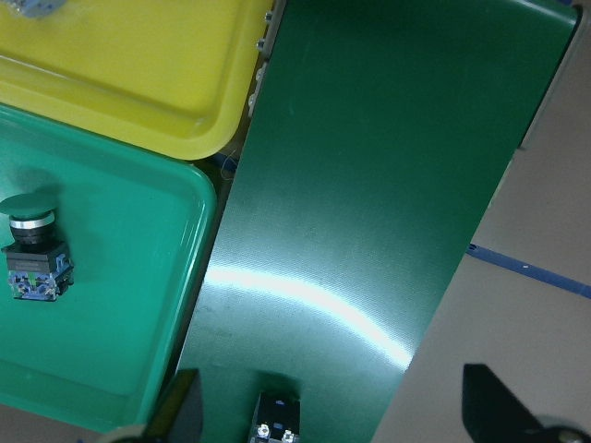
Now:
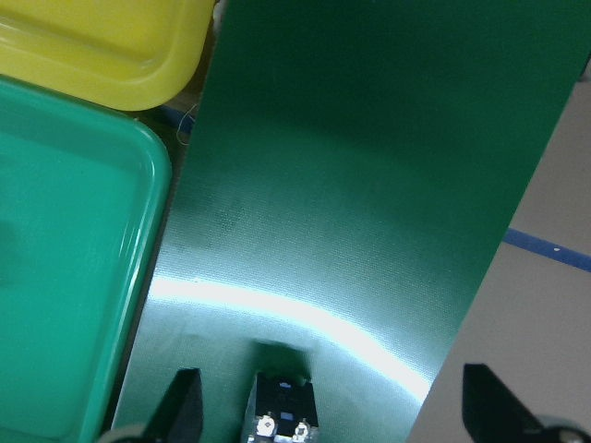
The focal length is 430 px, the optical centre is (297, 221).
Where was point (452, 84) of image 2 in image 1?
[419, 152]
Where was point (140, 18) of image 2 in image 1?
[196, 87]
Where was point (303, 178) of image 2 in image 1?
[310, 216]
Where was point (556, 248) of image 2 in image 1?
[525, 266]
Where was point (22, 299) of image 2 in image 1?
[104, 290]
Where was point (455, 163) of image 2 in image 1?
[422, 208]
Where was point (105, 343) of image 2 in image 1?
[165, 326]
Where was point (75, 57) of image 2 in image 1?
[150, 120]
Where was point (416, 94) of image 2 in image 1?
[392, 159]
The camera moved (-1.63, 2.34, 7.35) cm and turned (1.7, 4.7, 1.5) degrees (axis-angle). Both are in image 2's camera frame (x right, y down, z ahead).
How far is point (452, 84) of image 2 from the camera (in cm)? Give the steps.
In image 1: (419, 152)
Lens distortion: small
Without the rotation = (419, 152) rotated by (-1.7, -4.7, -1.5) degrees = (380, 164)
Shift in y = 164 − 84 = 80 px
Pixels from centre = 164 − 221 = -57 px
Depth = (focal length × move down − pixels from centre × move ahead) / shift = (430 × 2.34 − (-57) × 7.35) / 80 = (1006.2 − (-418.95)) / 80 = 1425.15 / 80 = 17.8 cm
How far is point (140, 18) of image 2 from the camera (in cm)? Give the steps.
In image 1: (196, 87)
Lens distortion: small
Without the rotation = (196, 87) rotated by (-1.7, -4.7, -1.5) degrees = (156, 101)
Shift in y = 101 − 18 = 83 px
Pixels from centre = 101 − 221 = -120 px
Depth = (focal length × move down − pixels from centre × move ahead) / shift = (430 × 2.34 − (-120) × 7.35) / 83 = (1006.2 − (-882)) / 83 = 1888.2 / 83 = 22.7 cm
